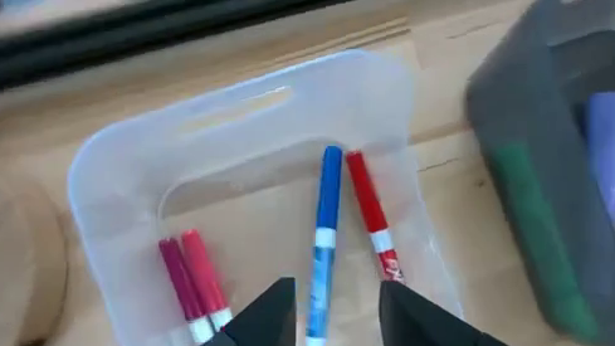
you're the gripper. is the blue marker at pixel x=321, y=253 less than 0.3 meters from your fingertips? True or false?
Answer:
true
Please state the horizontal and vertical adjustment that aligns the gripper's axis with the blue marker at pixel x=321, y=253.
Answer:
0.004 meters left, then 0.033 meters down
